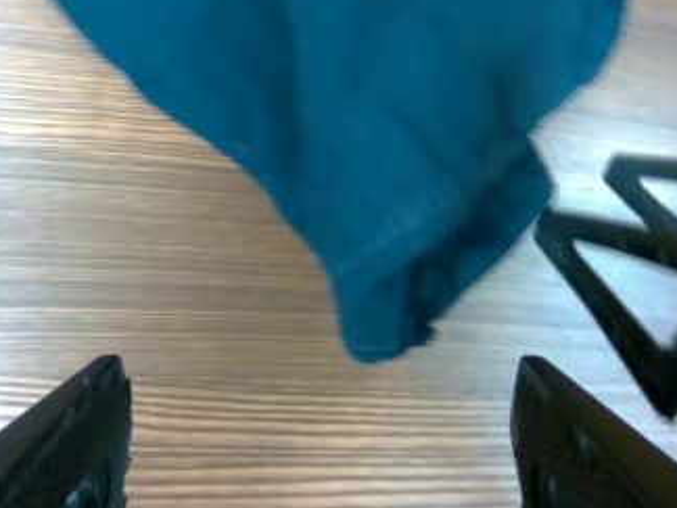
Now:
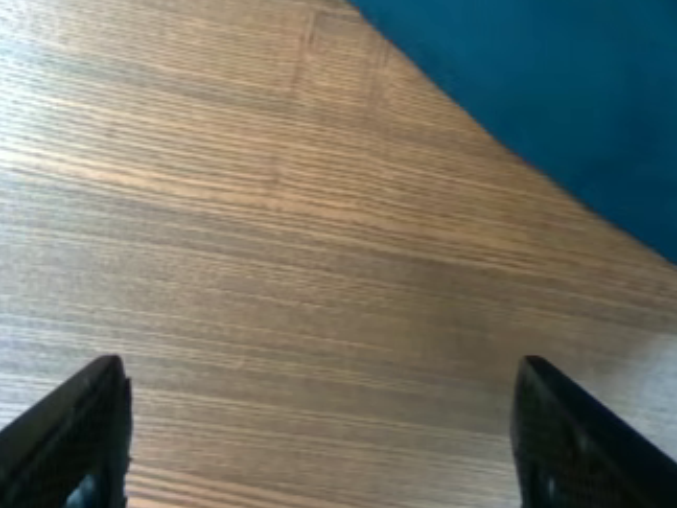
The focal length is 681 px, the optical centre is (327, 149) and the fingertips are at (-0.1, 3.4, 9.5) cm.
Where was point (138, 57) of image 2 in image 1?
out of view
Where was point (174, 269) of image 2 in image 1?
[17, 198]
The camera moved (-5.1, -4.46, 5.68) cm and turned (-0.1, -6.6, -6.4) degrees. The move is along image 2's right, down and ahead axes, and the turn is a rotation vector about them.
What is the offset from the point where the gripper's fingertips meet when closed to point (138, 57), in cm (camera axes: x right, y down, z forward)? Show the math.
Same point in image 1: out of view, so can't triangulate
Estimated depth ≈ 30.2 cm
Right of the camera = (x − centre x) × depth ÷ focal length = (138 − 327) × 30.2 ÷ 681 = -8.4 cm
Down from the camera = (y − centre y) × depth ÷ focal length = (57 − 149) × 30.2 ÷ 681 = -4.1 cm
From the fingertips = (right, down, depth) − fingertips = (-8.4, -4.1, 30.2) − (-0.1, 3.4, 9.5) = (-8.3, -7.5, 20.7) cm
Between the fingers? no
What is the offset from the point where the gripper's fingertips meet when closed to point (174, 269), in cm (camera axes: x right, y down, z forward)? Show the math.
Same point in image 1: (17, 198)
Lens distortion: small
Corrected for the turn = (17, 198) rotated by (0.1, 6.6, 6.4) degrees = (104, 166)
Shift in y = 166 − 269 = -103 px
Pixels from centre = 166 − 149 = 17 px
Depth = (focal length × move down − pixels from centre × move ahead) ÷ shift = (681 × (-4.46) − 17 × 5.68) ÷ (-103) = (-3037.26 − 96.56) ÷ (-103) = -3133.82 ÷ (-103) = 30.4 cm
Right of the camera = (x − centre x) × depth ÷ focal length = (174 − 327) × 30.4 ÷ 681 = -6.8 cm
Down from the camera = (y − centre y) × depth ÷ focal length = (269 − 149) × 30.4 ÷ 681 = 5.4 cm
From the fingertips = (right, down, depth) − fingertips = (-6.8, 5.4, 30.4) − (-0.1, 3.4, 9.5) = (-6.7, 2.0, 20.9) cm
Between the fingers? no
